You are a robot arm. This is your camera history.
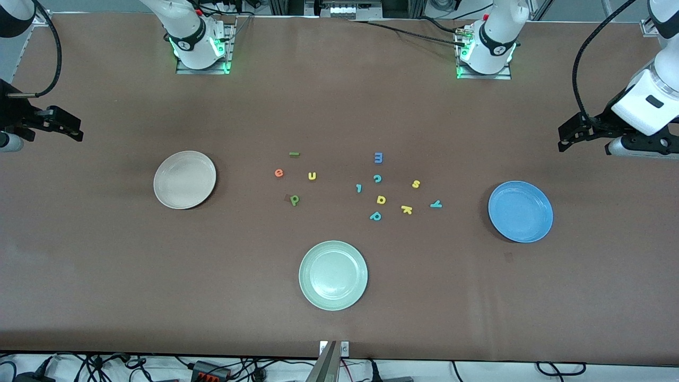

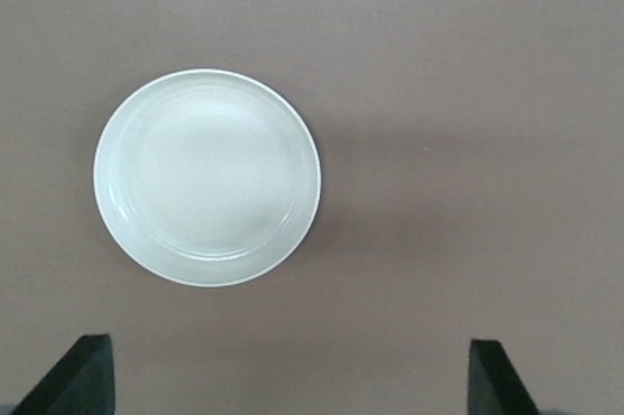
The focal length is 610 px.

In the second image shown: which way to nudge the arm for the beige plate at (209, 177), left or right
Left

